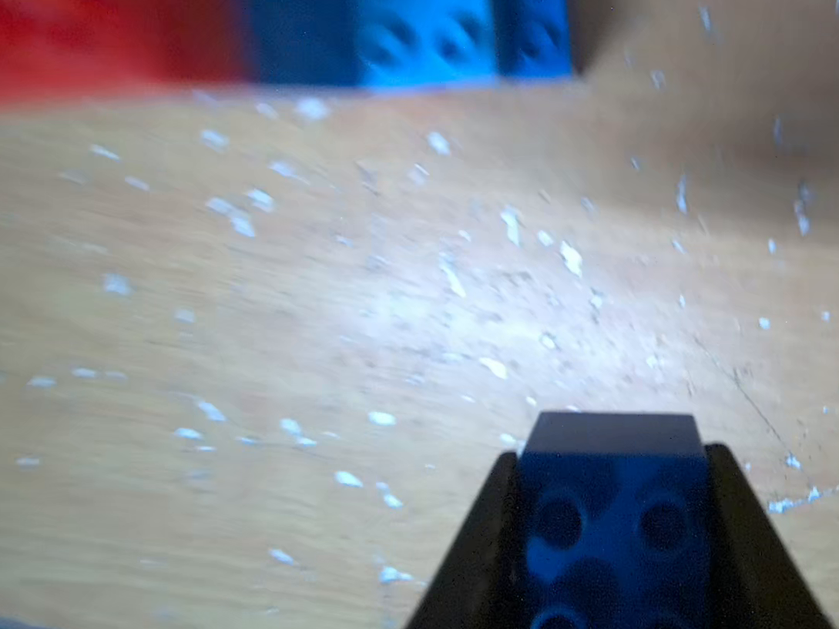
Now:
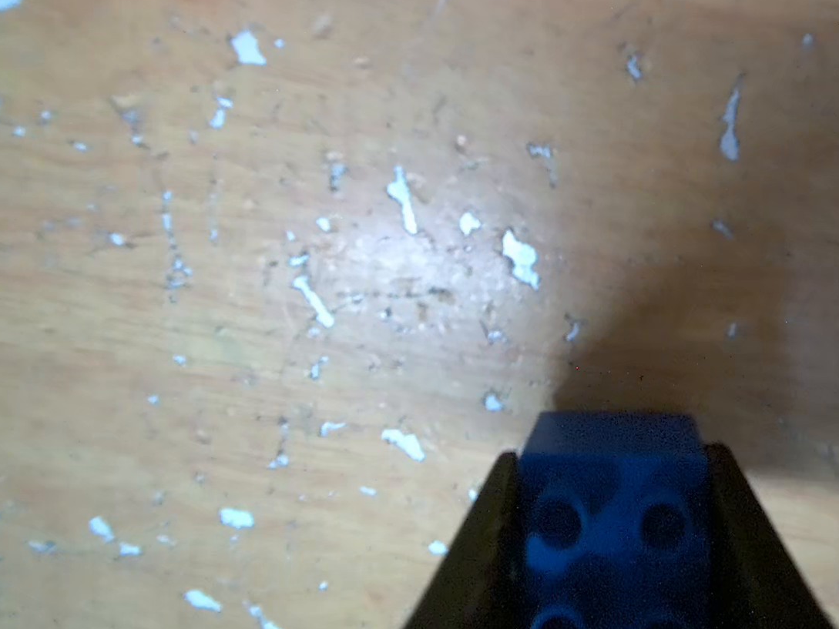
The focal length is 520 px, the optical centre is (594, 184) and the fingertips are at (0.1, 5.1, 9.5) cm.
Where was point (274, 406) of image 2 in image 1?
[418, 343]
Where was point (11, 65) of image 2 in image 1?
[305, 143]
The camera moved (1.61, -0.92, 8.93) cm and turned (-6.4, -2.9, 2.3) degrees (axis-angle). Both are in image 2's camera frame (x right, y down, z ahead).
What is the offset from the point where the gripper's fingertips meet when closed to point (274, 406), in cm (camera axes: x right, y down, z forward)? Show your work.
Match in image 1: (418, 343)
Lens distortion: small
Corrected for the turn = (418, 343) rotated by (6.4, 2.9, -2.3) degrees = (456, 286)
Shift in x = 456 - 274 = 182 px
Pixels from centre = 456 - 594 = -138 px
Depth = (focal length * move right - pixels from centre * move ahead) / shift = (520 * 1.61 - (-138) * 8.93) / 182 = (837.2 - (-1232.34)) / 182 = 2069.54 / 182 = 11.4 cm
Right of the camera ~ -7.1 cm
Down from the camera ~ 4.6 cm
From the fingertips = (right, down, depth) - fingertips = (-7.1, 4.6, 11.4) - (0.1, 5.1, 9.5) = (-7.2, -0.5, 1.9) cm
Is that point where the fingertips would close? no
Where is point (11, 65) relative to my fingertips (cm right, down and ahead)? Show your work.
Match in image 1: (305, 143)
Lens distortion: small
Corrected for the turn = (305, 143) rotated by (6.4, 2.9, -2.3) degrees = (332, 97)
Shift in x = 332 - 11 = 321 px
Pixels from centre = 332 - 594 = -262 px
Depth = (focal length * move right - pixels from centre * move ahead) / shift = (520 * 1.61 - (-262) * 8.93) / 321 = (837.2 - (-2339.66)) / 321 = 3176.86 / 321 = 9.9 cm
Right of the camera ~ -11.2 cm
Down from the camera ~ -2.1 cm
From the fingertips = (right, down, depth) - fingertips = (-11.2, -2.1, 9.9) - (0.1, 5.1, 9.5) = (-11.3, -7.2, 0.4) cm
Is that point where the fingertips would close? no
